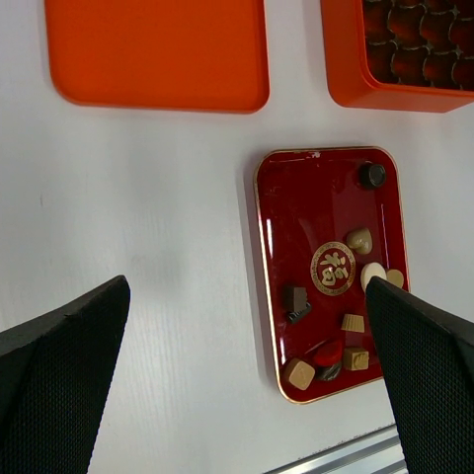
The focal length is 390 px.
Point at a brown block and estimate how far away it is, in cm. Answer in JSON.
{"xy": [355, 355], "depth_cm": 39.1}
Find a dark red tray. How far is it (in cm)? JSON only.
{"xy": [312, 199], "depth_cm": 38.9}
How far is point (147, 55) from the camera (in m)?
0.327
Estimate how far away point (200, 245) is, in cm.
34.6
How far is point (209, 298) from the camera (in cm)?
34.8
